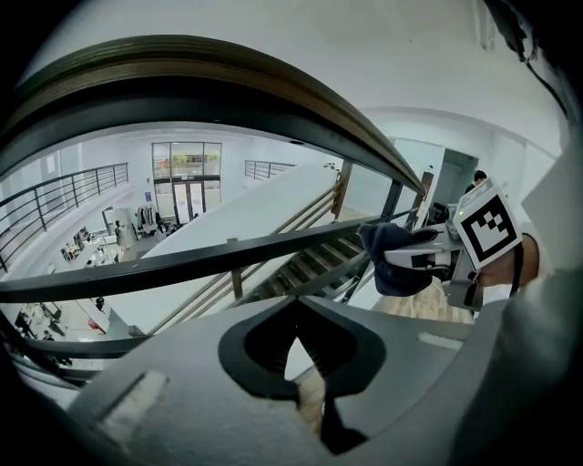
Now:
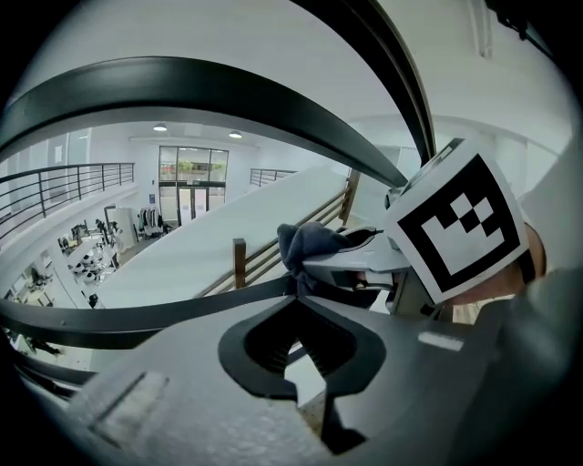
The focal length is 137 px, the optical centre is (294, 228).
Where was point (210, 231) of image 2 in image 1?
[205, 233]
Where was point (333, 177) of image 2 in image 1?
[328, 171]
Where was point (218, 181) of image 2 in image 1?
[213, 174]
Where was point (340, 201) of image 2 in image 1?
[331, 196]
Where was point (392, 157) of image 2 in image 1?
hidden
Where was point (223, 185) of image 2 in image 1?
[218, 178]
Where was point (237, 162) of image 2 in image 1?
[230, 153]
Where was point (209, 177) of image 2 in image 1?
[204, 170]
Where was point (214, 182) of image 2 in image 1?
[209, 176]
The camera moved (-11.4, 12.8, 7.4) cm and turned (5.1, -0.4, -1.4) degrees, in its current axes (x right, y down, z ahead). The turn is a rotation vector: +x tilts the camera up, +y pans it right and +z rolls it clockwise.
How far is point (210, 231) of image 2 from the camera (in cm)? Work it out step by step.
Match in image 1: (205, 233)
Lens distortion: too large to triangulate
Estimated depth ≈ 140.5 cm
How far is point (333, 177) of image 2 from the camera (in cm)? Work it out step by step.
Match in image 1: (328, 171)
Lens distortion: small
Without the rotation = (328, 171) rotated by (-5.1, 0.4, 1.4) degrees = (329, 186)
Disparity in y = 186 − 177 = 9 px, too small to triangulate
Estimated depth ≈ 213.9 cm
